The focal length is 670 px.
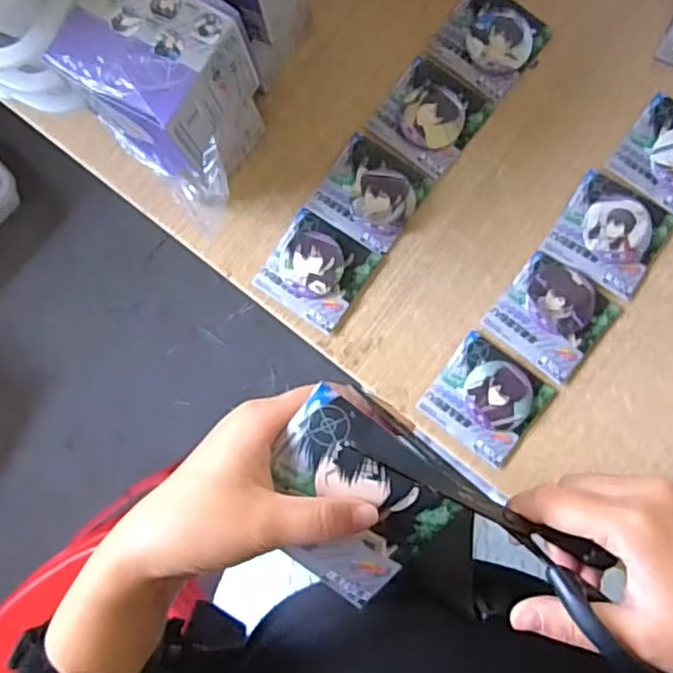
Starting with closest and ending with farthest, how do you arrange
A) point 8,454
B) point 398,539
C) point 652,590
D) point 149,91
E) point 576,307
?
point 652,590, point 398,539, point 149,91, point 576,307, point 8,454

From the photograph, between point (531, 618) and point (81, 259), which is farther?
point (81, 259)

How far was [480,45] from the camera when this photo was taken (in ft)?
1.904

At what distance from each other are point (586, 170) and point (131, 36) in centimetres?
38.3

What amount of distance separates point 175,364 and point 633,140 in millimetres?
982

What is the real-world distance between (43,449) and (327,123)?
1.038m

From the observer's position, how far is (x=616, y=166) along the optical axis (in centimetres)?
57.0

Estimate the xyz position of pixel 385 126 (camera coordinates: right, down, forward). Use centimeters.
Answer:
(4.4, -18.8, 59.2)

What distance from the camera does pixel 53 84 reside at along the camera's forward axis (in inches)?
19.15

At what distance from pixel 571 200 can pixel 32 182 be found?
44.48 inches

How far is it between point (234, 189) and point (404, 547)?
15.38 inches

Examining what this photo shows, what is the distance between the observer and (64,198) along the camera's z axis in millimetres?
1333

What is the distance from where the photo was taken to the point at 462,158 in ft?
1.931

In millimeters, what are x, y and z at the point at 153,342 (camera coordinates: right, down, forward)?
(-370, 10, 1344)

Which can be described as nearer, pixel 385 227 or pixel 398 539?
pixel 398 539

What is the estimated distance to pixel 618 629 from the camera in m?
0.278

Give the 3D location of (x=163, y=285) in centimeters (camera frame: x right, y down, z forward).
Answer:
(-34.9, -10.4, 133.8)

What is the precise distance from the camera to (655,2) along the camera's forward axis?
0.588m

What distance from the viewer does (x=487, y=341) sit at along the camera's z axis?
0.571m

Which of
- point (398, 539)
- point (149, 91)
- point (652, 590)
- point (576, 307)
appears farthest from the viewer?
point (576, 307)

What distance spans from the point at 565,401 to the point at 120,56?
0.431 m

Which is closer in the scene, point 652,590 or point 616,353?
point 652,590

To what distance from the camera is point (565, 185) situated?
0.577 metres
